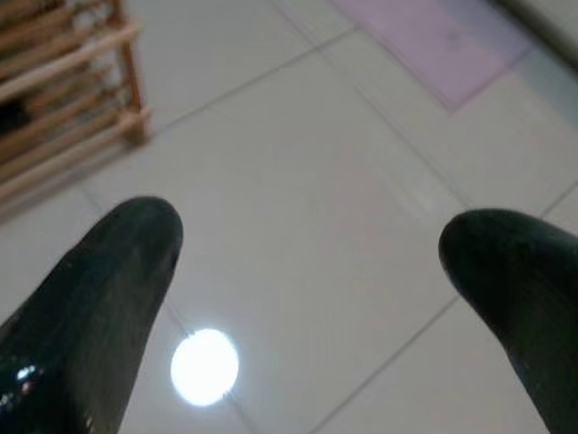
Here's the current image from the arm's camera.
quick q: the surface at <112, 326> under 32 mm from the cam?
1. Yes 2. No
2

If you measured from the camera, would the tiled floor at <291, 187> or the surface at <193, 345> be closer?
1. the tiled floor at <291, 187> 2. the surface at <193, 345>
2

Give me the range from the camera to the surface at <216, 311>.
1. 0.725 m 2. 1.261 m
1

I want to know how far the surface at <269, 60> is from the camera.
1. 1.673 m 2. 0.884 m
2

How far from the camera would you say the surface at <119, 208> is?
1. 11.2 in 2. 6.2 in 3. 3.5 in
3

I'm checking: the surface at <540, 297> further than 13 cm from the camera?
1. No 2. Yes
1

